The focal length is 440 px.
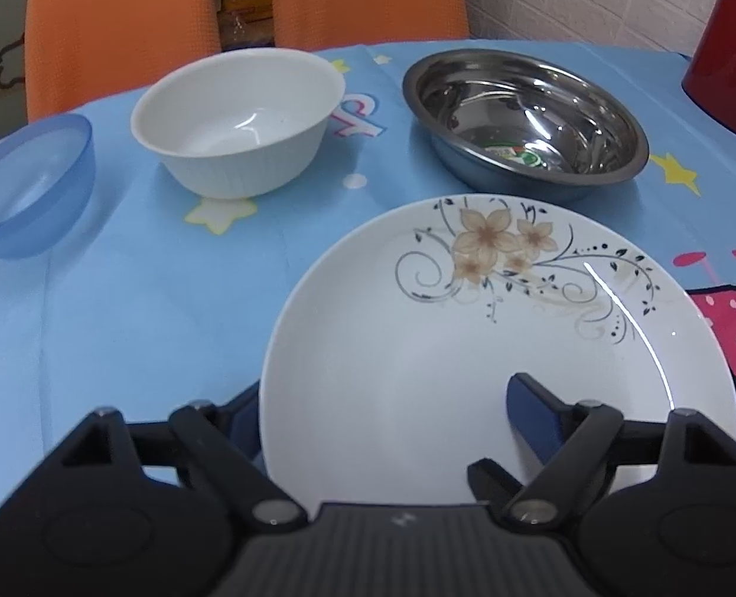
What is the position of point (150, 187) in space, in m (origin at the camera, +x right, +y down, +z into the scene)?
(-0.129, -0.063, 0.231)

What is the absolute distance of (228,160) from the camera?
181mm

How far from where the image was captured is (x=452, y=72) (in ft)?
0.810

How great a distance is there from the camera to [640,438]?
0.085 meters

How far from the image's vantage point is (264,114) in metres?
0.258

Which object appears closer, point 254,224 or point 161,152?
point 161,152

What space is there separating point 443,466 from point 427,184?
0.497ft

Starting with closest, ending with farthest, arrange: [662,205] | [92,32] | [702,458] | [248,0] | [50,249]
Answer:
1. [702,458]
2. [50,249]
3. [662,205]
4. [92,32]
5. [248,0]

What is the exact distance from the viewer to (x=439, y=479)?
14.6cm

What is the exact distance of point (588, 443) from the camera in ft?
0.262

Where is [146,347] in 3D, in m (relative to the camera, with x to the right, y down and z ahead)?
(-0.096, 0.022, 0.173)

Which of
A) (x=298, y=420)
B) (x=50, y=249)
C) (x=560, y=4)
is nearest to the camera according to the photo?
(x=298, y=420)

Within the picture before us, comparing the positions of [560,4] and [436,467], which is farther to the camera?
[560,4]

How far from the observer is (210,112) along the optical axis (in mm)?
246

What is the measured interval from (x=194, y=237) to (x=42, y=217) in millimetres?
85

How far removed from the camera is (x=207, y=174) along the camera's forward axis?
0.627ft

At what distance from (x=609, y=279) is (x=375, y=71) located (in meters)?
0.243

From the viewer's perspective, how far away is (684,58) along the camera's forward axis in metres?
0.439

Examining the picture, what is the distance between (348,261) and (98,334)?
0.121 metres

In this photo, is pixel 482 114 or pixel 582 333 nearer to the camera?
pixel 582 333

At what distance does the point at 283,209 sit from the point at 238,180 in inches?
1.23

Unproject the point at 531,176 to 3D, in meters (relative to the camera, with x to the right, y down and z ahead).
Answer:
(0.074, -0.056, 0.186)

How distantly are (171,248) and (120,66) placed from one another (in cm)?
60.8
